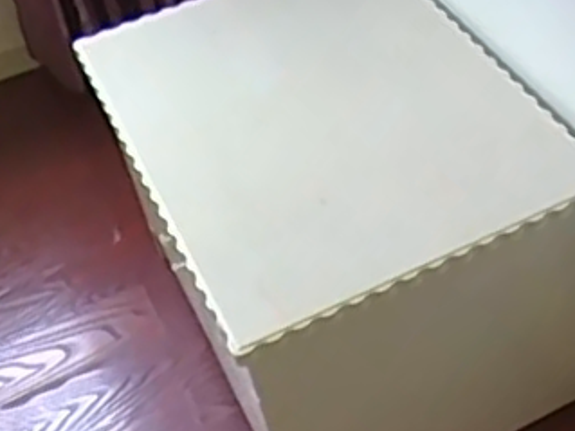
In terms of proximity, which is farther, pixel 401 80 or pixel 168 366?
pixel 168 366

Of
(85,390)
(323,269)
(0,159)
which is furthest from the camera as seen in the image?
(0,159)

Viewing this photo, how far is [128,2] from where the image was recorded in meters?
2.472

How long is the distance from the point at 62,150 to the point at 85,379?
27.06 inches

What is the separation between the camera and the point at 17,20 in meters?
2.561

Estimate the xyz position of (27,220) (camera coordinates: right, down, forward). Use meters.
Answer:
(-0.584, 0.012, 2.342)

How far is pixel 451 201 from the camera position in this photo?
1604 mm

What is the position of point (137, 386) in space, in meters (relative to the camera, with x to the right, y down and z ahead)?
(-0.285, 0.329, 1.975)

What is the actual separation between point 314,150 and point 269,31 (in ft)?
0.822

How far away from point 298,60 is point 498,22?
1.124 feet

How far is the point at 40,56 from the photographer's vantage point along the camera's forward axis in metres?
2.603

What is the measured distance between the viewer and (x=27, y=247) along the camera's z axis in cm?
224.7

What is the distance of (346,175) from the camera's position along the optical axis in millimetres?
1653

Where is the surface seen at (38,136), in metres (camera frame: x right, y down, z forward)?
(-0.597, -0.191, 2.496)

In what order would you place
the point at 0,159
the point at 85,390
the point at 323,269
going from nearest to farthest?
the point at 323,269
the point at 85,390
the point at 0,159

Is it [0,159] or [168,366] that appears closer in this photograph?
[168,366]

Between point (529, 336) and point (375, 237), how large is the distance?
0.295m

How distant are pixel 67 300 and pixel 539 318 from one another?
1.007 meters

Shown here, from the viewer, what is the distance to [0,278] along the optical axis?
216.6 centimetres

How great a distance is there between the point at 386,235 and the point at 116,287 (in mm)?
724

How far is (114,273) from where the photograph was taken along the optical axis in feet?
7.030

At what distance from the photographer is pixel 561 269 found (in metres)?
1.528
